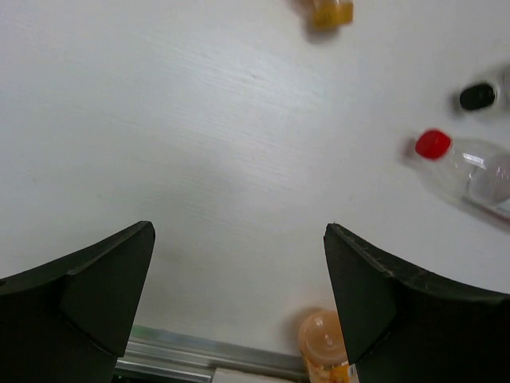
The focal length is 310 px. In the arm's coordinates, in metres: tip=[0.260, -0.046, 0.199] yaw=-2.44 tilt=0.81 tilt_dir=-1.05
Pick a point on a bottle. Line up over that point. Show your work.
Bottle: pixel (470, 169)
Where the gripper would land: (212, 194)
Error right in the image ≈ 0.310 m
Error up in the image ≈ 0.027 m
Image right, in the arm's axes = (cos(yaw), sin(yaw)) = (cos(-2.44), sin(-2.44)) = (-0.764, -0.645)
Image up, in the arm's axes = (-sin(yaw), cos(yaw)) = (0.645, -0.764)
Move = error right × image right + error up × image up = 0.310 × (-0.764, -0.645) + 0.027 × (0.645, -0.764) = (-0.219, -0.221) m
New position = tip + move = (0.260, -0.046) + (-0.219, -0.221) = (0.041, -0.267) m
Length of the move = √((-0.219)² + (-0.221)²) = 0.311 m
Lined up before the move (within 0.02 m)? 0.311 ≥ 0.02, so no
